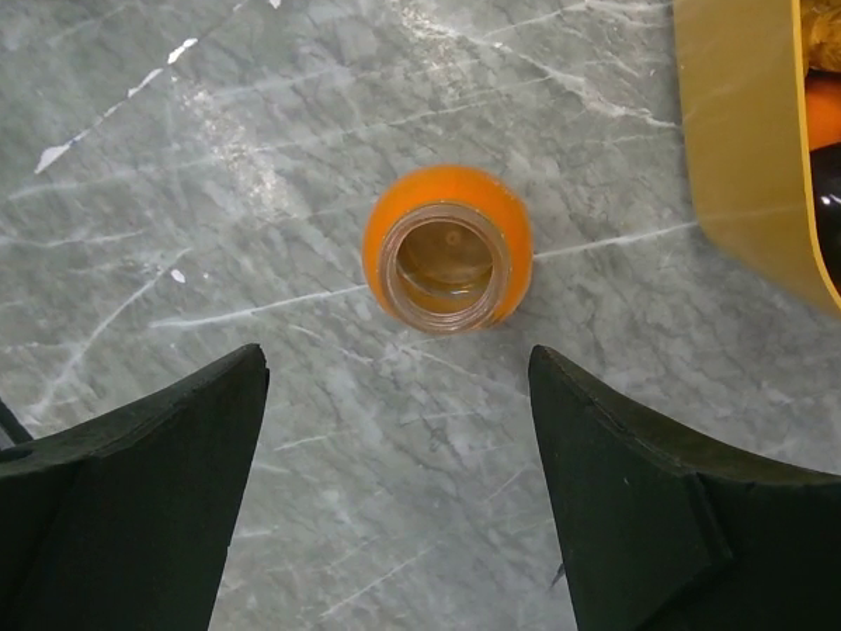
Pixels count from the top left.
Q: If the image were rotated 180 degrees, which side would the yellow tray seen at x=736, y=2 be on, left or right?
A: left
Q: If I push the yellow tray seen at x=736, y=2 from its left side, will it move toward the centre or away from the centre of the photo?
A: away from the centre
